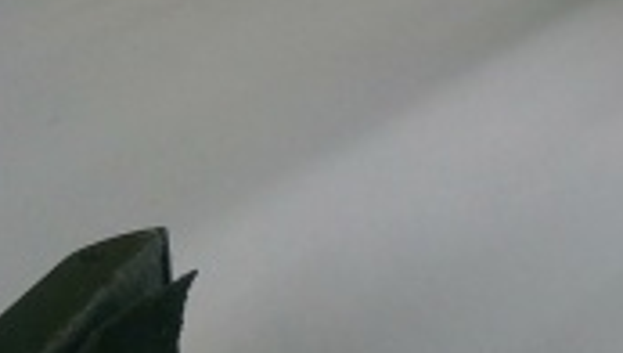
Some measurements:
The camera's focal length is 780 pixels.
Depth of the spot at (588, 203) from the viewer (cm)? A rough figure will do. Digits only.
21
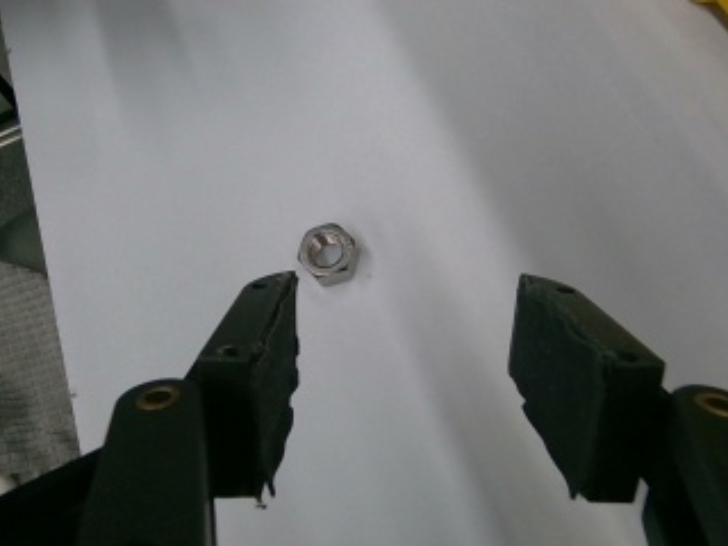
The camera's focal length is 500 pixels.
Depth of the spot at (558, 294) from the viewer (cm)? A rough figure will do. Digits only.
9
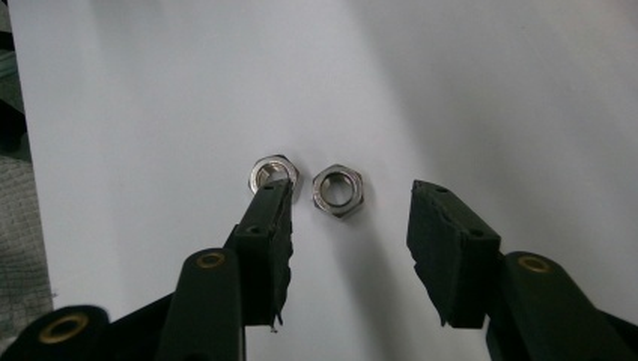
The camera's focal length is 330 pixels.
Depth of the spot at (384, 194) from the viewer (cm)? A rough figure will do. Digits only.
15
